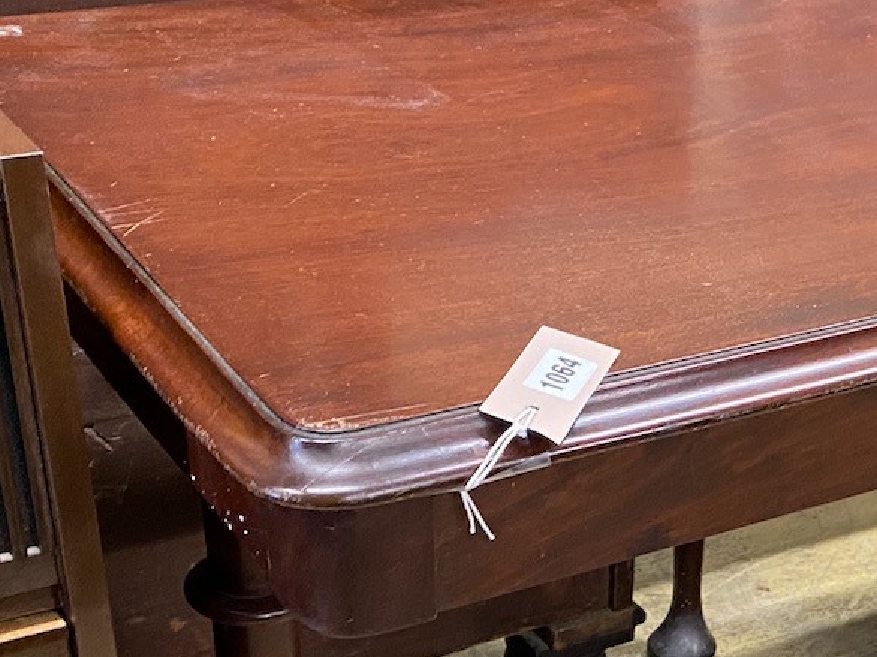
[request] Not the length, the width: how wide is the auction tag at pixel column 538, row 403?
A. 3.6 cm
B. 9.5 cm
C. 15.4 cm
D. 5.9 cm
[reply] A. 3.6 cm
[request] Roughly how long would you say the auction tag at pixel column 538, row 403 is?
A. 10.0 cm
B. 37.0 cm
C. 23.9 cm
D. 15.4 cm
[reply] A. 10.0 cm
